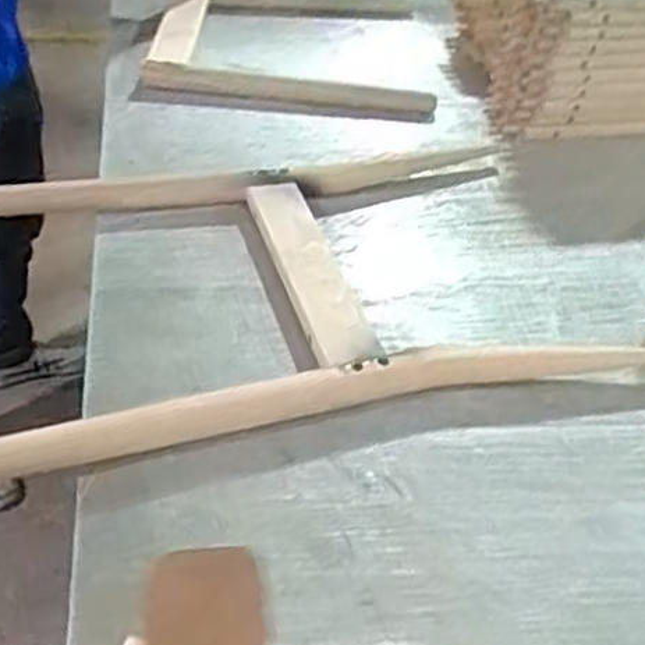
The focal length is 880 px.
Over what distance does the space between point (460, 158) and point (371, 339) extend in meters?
0.448

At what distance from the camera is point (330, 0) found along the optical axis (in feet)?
5.310

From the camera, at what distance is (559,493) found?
28.17 inches

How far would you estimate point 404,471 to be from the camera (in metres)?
0.733

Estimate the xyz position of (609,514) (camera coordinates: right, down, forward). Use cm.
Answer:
(23.1, 15.4, 70.3)

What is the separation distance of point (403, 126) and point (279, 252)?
366 mm

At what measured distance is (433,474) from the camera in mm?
728

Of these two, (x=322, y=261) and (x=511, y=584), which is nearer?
(x=511, y=584)

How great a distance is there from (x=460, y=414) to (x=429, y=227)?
32.0 cm

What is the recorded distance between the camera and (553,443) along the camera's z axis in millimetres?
764

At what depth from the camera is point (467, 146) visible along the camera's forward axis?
1.191 metres

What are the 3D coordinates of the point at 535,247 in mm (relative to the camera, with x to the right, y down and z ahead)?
(251, -89, 1029)

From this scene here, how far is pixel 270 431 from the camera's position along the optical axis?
2.467 feet

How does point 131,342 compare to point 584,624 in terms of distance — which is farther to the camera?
point 131,342

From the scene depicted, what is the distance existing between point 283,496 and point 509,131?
76.2 cm

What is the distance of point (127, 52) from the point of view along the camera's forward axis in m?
1.417

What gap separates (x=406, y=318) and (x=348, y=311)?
0.276 feet

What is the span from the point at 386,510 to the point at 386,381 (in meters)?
0.129

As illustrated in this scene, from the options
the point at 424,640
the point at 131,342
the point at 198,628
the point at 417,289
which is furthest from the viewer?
the point at 417,289

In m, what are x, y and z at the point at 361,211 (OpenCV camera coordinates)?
(0.047, -0.134, 1.055)

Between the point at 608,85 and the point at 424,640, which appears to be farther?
the point at 608,85

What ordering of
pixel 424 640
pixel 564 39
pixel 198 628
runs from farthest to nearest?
pixel 564 39 → pixel 424 640 → pixel 198 628

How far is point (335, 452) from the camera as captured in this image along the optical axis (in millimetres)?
742
